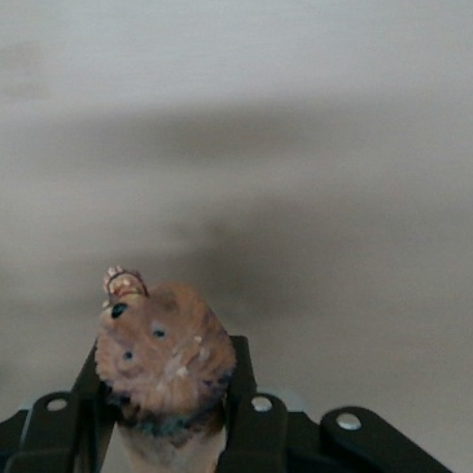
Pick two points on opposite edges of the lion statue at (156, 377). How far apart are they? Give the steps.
Actual size ≈ 3.4 cm
Opposite edges: (94, 369), (226, 387)
Size in the image = √((226 - 94)² + (387 - 369)²) = 133 px
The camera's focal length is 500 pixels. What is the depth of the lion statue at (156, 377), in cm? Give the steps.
Distance from the camera = focal length · actual size / size in the image = 500 · 3.4 / 133 = 12.8 cm
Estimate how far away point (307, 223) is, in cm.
27.7
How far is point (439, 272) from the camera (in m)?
0.281
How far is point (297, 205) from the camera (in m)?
0.274
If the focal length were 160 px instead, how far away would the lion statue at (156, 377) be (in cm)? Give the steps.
Distance from the camera = focal length · actual size / size in the image = 160 · 3.4 / 133 = 4.1 cm
